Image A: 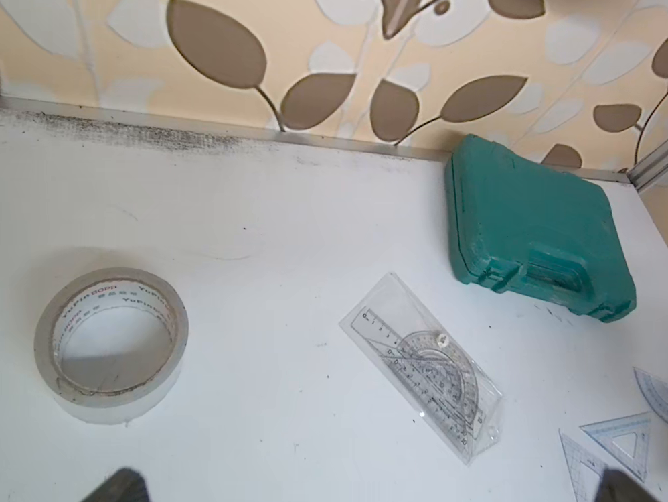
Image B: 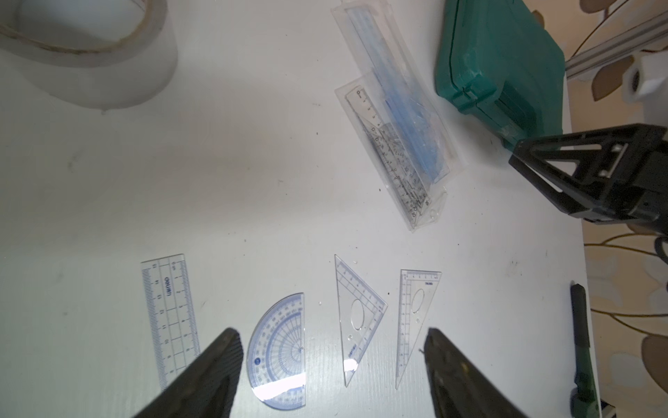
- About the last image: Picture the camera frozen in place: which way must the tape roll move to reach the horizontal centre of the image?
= right
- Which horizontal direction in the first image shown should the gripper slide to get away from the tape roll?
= right
